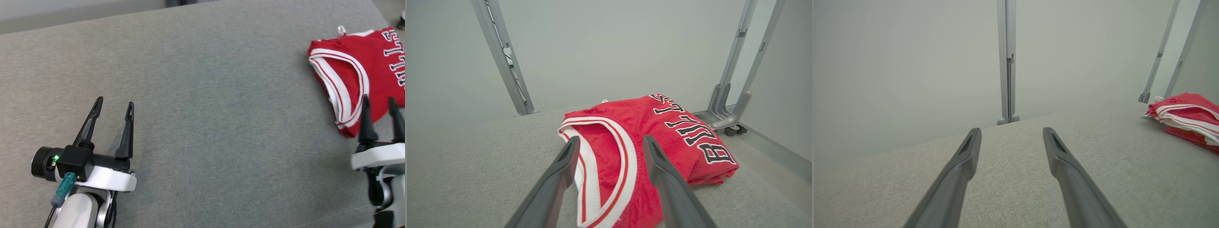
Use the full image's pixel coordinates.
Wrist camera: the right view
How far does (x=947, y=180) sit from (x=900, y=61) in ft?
1.804

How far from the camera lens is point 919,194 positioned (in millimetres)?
205

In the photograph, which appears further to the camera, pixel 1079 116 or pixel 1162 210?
pixel 1079 116

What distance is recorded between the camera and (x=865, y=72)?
433 millimetres

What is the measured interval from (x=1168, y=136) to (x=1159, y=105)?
0.071 metres

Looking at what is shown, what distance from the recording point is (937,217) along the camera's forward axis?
53 millimetres

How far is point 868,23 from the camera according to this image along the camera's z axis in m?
0.391

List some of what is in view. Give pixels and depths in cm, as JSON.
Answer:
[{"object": "jersey", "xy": [1190, 114], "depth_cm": 31.1}]

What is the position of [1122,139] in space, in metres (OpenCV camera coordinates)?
(0.215, 0.039, 0.312)

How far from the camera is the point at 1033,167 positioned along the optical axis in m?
0.243

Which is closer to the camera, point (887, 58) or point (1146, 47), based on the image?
point (887, 58)

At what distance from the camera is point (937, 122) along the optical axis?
582 mm

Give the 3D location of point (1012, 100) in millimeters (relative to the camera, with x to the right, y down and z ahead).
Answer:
(-18, -88, 680)

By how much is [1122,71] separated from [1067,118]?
72.7cm

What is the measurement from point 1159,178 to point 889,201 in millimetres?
383

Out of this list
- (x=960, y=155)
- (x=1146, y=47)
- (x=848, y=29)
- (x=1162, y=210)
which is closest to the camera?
(x=960, y=155)

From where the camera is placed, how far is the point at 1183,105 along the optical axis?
0.317 m

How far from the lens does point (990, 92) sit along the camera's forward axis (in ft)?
2.036
